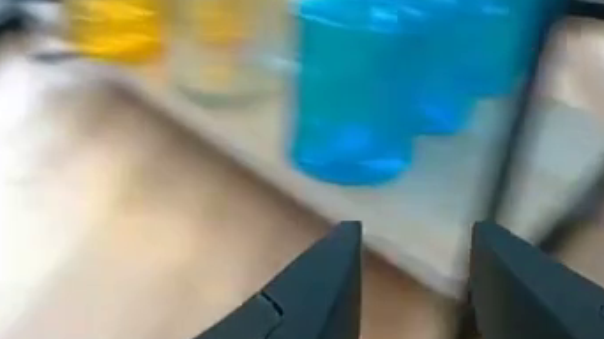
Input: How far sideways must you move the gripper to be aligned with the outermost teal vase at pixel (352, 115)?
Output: left by 21 millimetres
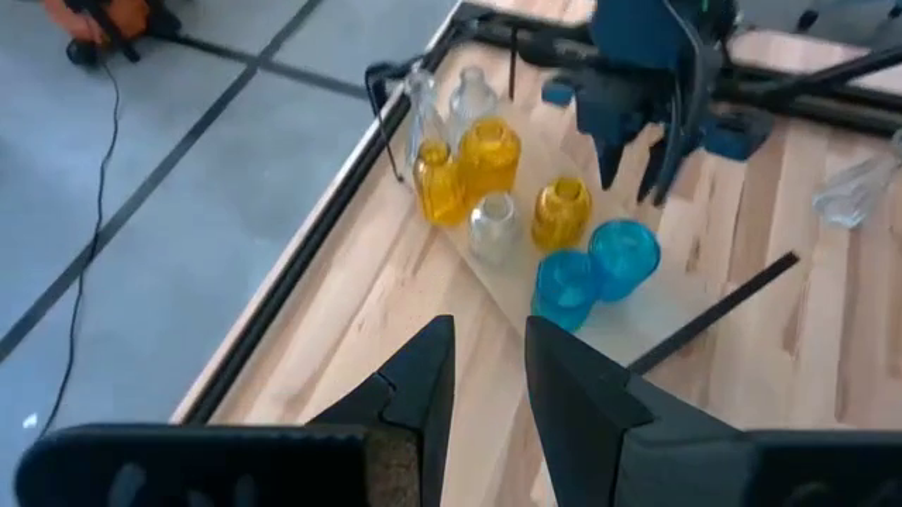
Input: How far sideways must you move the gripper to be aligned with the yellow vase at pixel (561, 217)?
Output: right by 104 millimetres
